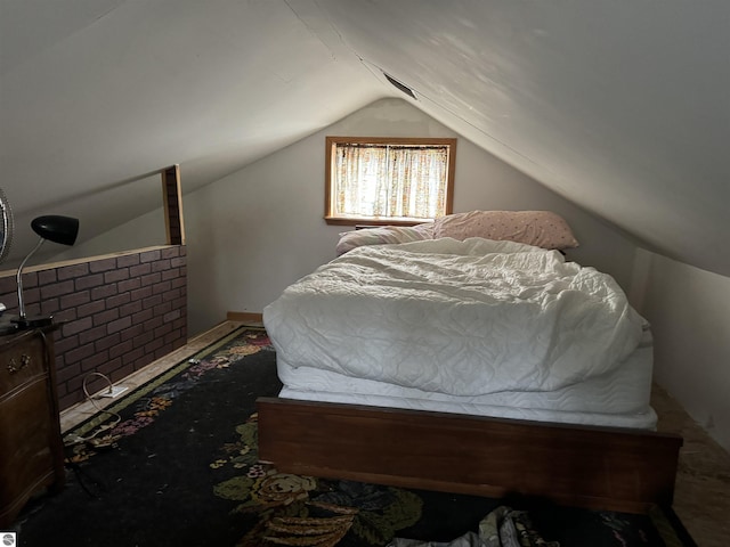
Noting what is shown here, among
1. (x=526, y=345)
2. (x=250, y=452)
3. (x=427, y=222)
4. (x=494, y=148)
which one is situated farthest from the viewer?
(x=427, y=222)

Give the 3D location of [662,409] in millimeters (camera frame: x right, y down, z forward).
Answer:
(1621, 743, 2498)

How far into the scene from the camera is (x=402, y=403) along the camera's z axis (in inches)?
65.6

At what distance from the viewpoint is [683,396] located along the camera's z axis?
2520mm

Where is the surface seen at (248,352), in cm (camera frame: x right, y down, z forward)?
(-83, 56, 323)

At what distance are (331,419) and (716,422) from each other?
185 centimetres

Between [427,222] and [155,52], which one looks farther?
[427,222]

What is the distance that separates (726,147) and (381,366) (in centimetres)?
113

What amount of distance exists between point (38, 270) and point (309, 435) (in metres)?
1.46

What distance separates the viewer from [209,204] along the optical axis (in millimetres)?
4168

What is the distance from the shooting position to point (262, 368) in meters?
2.93

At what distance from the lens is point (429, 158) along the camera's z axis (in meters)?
3.93

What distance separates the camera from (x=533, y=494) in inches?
63.8

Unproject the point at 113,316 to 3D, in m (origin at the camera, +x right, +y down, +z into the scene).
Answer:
(-1.41, 0.24, 2.57)

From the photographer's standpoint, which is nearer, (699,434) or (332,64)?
(699,434)

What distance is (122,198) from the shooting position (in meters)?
3.18

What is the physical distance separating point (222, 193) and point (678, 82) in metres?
3.88

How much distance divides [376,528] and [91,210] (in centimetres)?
268

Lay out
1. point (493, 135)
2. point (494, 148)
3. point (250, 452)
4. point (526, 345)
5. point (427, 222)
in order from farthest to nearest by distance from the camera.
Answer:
point (427, 222), point (494, 148), point (493, 135), point (250, 452), point (526, 345)

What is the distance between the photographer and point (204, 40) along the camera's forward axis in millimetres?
1828

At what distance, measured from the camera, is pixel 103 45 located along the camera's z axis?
1534 mm

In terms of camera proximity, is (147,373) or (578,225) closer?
(147,373)

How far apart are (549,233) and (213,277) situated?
2.93 meters
